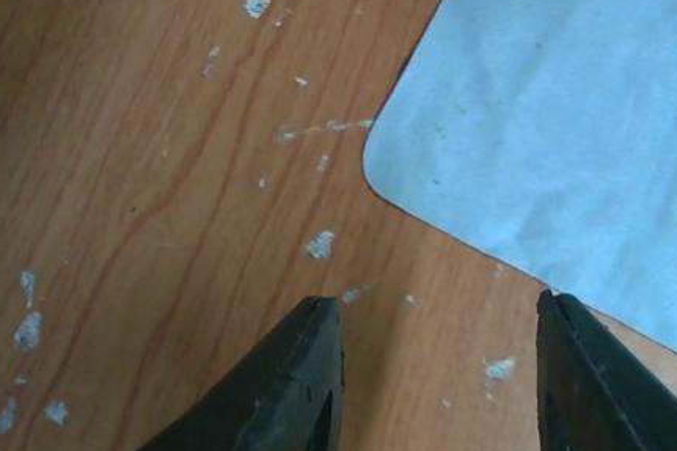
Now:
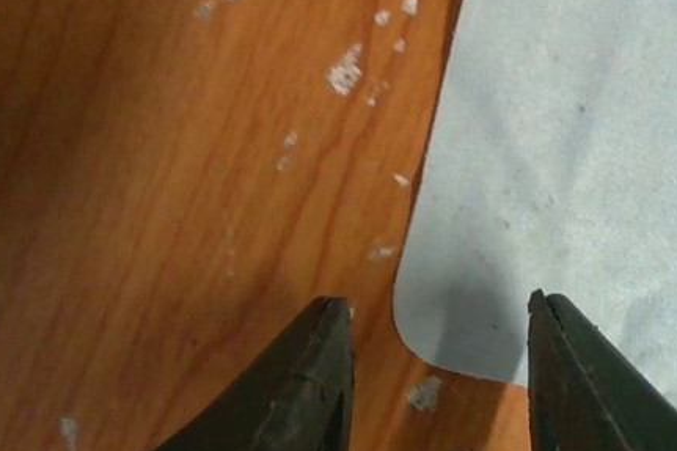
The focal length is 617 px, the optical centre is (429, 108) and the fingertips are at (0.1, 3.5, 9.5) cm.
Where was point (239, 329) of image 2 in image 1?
[171, 197]
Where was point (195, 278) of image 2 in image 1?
[135, 158]
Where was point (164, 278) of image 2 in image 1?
[110, 158]
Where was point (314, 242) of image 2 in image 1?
[233, 129]
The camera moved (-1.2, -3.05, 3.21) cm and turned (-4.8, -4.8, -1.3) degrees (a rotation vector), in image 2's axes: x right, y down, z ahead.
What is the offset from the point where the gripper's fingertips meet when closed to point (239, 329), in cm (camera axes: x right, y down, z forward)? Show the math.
In image 1: (171, 197)
Lens distortion: small
With the camera's turn undone = (171, 197) rotated by (4.8, 4.8, 1.3) degrees = (230, 138)
Disparity in y = 138 - 329 = -191 px
Pixels from centre = 138 - 108 = 30 px
Depth = (focal length * move down - pixels from centre * move ahead) / disparity = (617 * (-3.05) - 30 * 3.21) / (-191) = (-1881.85 - 96.3) / (-191) = -1978.15 / (-191) = 10.4 cm
Right of the camera = (x - centre x) * depth / focal length = (239 - 429) * 10.4 / 617 = -3.2 cm
Down from the camera = (y - centre y) * depth / focal length = (329 - 108) * 10.4 / 617 = 3.7 cm
From the fingertips = (right, down, depth) - fingertips = (-3.2, 3.7, 10.4) - (0.1, 3.5, 9.5) = (-3.3, 0.2, 0.9) cm
If I closed now, would that point be between the fingertips? maybe
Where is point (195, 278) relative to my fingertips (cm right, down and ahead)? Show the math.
In image 1: (135, 158)
Lens distortion: small
With the camera's turn undone = (135, 158) rotated by (4.8, 4.8, 1.3) degrees = (196, 99)
Disparity in y = 99 - 278 = -179 px
Pixels from centre = 99 - 108 = -9 px
Depth = (focal length * move down - pixels from centre * move ahead) / disparity = (617 * (-3.05) - (-9) * 3.21) / (-179) = (-1881.85 - (-28.89)) / (-179) = -1852.96 / (-179) = 10.4 cm
Right of the camera = (x - centre x) * depth / focal length = (195 - 429) * 10.4 / 617 = -3.9 cm
Down from the camera = (y - centre y) * depth / focal length = (278 - 108) * 10.4 / 617 = 2.9 cm
From the fingertips = (right, down, depth) - fingertips = (-3.9, 2.9, 10.4) - (0.1, 3.5, 9.5) = (-4.0, -0.6, 0.9) cm
If I closed now, would that point be between the fingertips? maybe
